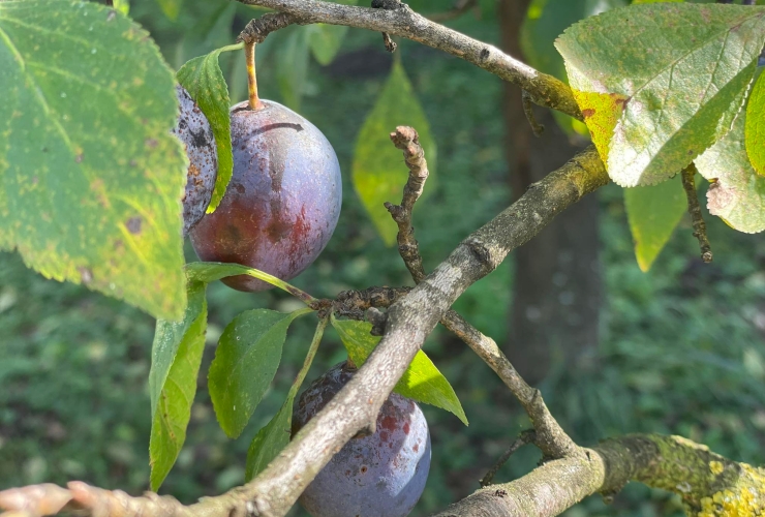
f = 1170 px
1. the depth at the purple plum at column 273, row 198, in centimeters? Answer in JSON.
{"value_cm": 26}
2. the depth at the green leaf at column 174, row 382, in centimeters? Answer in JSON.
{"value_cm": 25}
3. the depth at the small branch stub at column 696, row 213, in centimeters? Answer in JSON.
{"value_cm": 27}
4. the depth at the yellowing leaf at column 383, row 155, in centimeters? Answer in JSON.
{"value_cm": 40}
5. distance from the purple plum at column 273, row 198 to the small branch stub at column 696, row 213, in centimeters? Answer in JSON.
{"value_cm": 10}
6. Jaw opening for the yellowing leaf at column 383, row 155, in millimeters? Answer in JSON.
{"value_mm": 27}
